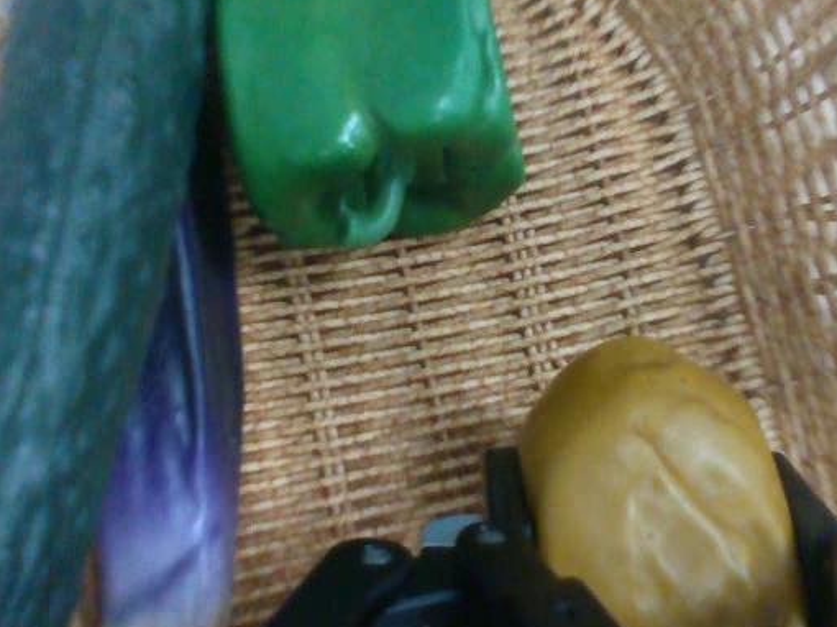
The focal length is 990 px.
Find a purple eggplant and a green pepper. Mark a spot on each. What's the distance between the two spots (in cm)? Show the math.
Purple eggplant: pixel (176, 522), depth ≈ 21.5 cm
Green pepper: pixel (361, 77), depth ≈ 20.6 cm
Offset across the image ≈ 10.3 cm
Depth offset = 21.5 − 20.6 = 0.9 cm
Total distance = √(offset across the image² + depth offset²) = √(10.3² + 0.9²) = 10.3 cm
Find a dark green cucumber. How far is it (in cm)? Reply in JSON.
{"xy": [59, 291], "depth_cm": 17.9}
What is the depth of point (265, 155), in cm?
20.6
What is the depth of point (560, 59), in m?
0.273
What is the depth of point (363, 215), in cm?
22.6
